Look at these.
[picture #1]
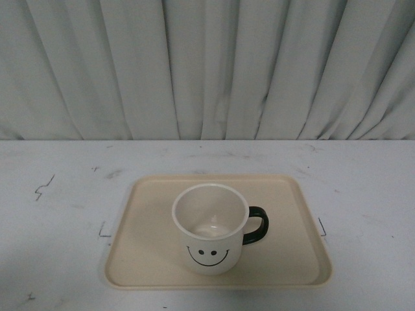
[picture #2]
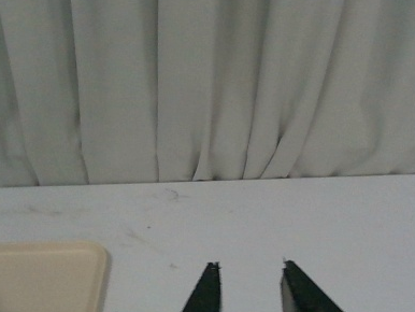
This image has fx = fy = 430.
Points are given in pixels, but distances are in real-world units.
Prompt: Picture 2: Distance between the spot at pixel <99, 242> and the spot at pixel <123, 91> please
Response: About 18.8 cm.

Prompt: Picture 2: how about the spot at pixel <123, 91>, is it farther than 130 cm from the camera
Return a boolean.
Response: False

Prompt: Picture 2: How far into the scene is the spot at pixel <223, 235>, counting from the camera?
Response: About 53.4 cm.

